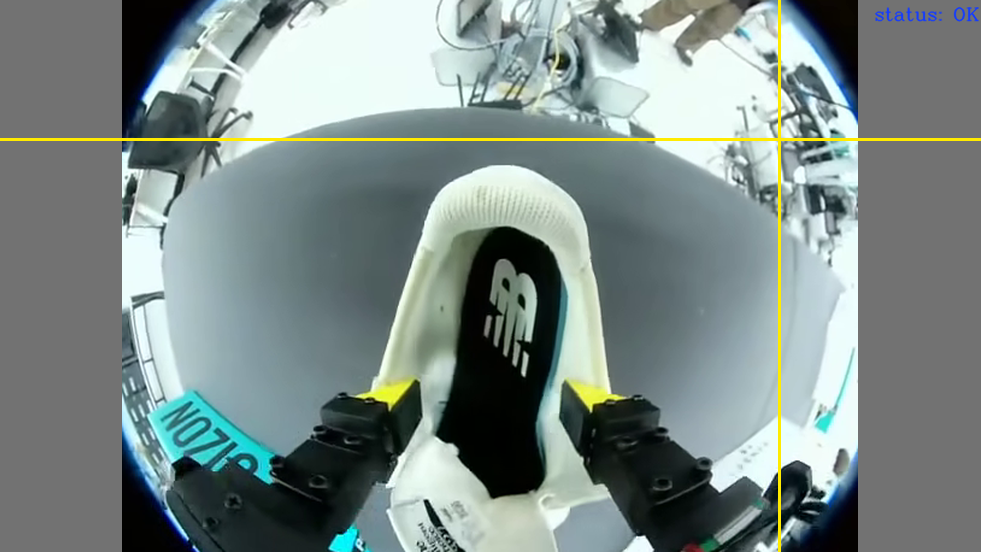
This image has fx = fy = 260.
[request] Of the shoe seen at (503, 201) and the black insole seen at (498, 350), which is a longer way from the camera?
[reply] the black insole
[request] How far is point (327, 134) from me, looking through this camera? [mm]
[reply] 170 mm
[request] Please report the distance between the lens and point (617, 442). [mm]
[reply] 53 mm
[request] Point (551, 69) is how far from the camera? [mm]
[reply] 689 mm
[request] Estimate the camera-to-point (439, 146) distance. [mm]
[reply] 172 mm
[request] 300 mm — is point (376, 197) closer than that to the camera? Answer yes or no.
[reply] yes
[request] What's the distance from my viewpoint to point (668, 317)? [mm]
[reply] 179 mm
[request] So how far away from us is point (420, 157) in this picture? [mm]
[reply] 172 mm
